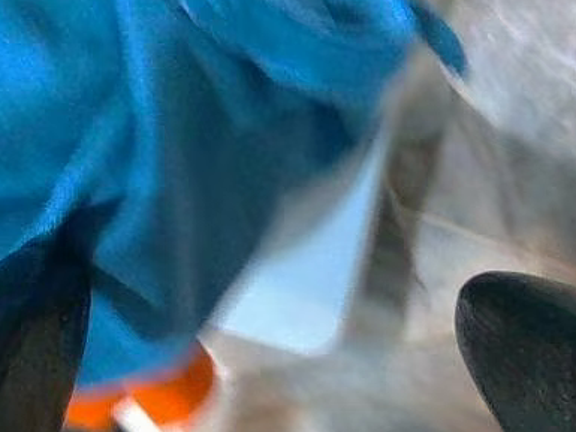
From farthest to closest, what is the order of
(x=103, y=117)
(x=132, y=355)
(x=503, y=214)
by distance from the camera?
(x=503, y=214) → (x=132, y=355) → (x=103, y=117)

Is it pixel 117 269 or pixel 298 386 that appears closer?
pixel 117 269

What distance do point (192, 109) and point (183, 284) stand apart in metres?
0.031

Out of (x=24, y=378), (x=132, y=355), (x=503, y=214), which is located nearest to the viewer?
(x=24, y=378)

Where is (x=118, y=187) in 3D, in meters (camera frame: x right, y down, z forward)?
(-0.026, -0.004, 0.091)

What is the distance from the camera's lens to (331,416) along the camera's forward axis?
0.675 m

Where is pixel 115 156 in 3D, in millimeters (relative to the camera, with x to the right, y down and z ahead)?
(-26, -9, 90)

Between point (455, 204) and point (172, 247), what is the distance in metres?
0.614

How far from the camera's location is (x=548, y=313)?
0.263 feet

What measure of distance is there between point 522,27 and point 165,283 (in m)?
0.688

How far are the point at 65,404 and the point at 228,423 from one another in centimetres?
65.6

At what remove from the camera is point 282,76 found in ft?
0.343

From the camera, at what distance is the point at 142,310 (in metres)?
0.101

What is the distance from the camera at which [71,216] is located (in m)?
0.089

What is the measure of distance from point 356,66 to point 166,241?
0.044 meters

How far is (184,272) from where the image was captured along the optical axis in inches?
4.11

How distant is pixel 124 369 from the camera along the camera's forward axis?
115 millimetres

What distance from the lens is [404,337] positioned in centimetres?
66.9

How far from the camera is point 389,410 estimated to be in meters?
0.662

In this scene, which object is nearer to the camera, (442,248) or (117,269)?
(117,269)

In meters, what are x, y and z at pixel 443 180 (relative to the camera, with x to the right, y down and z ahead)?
(0.171, -0.039, 0.685)

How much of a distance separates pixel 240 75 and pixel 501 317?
0.185ft

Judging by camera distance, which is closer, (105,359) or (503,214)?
(105,359)
